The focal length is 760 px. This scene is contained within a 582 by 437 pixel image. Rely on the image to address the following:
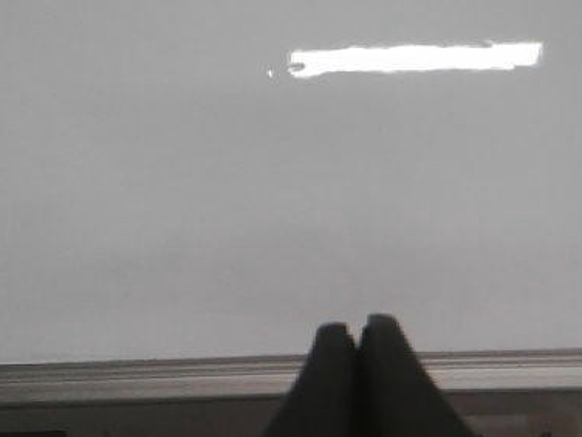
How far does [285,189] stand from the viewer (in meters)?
0.335

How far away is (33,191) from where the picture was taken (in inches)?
13.65

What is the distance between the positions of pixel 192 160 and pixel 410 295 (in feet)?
0.373

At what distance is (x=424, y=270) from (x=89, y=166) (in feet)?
0.507

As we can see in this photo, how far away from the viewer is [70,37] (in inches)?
13.04

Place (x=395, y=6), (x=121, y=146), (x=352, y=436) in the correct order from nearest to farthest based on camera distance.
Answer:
(x=352, y=436)
(x=395, y=6)
(x=121, y=146)

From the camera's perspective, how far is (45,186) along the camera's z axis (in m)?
0.346

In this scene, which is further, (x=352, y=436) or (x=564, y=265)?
(x=564, y=265)

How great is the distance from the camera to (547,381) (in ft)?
1.106

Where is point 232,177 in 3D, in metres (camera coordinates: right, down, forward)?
(-0.025, -0.018, 0.336)

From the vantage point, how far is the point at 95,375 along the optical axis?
35.9 centimetres

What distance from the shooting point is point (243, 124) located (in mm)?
331

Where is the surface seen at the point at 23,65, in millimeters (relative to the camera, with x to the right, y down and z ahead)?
(-114, -66, 336)

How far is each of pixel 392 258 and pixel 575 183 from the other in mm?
86

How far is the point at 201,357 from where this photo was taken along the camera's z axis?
13.95 inches

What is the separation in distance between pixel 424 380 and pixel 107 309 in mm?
279

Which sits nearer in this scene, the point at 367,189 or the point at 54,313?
the point at 367,189

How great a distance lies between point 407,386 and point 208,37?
257 millimetres

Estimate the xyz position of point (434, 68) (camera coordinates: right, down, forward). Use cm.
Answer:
(6.1, -6.4, 31.7)

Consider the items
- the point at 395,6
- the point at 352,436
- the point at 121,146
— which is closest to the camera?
the point at 352,436

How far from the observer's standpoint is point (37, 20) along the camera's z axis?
13.04 inches
